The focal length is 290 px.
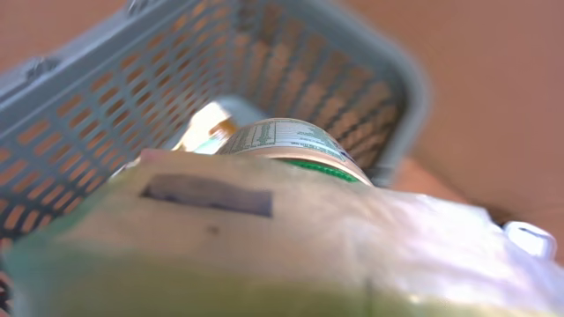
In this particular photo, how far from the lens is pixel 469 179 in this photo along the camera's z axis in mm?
599

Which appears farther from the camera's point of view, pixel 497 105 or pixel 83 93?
pixel 497 105

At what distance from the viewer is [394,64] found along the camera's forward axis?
1.064 ft

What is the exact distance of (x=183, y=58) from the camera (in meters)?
0.370

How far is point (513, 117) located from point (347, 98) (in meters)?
0.289

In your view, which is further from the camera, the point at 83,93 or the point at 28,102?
the point at 83,93

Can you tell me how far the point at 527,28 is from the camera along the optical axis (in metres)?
0.370

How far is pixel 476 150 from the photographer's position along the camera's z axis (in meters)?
0.542

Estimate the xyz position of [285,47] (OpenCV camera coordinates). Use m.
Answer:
(0.003, -0.155, 0.398)

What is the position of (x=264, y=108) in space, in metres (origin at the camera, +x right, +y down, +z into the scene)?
(-0.034, -0.092, 0.525)

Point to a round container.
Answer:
(282, 140)

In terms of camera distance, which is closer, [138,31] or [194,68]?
[138,31]

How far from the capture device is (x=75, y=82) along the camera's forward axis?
0.250 meters

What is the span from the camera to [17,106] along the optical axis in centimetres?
22.0

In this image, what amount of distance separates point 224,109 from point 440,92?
0.388 m

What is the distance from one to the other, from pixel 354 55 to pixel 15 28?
0.594 metres

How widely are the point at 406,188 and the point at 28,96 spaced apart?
60.9 cm

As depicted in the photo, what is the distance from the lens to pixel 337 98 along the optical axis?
0.412 metres
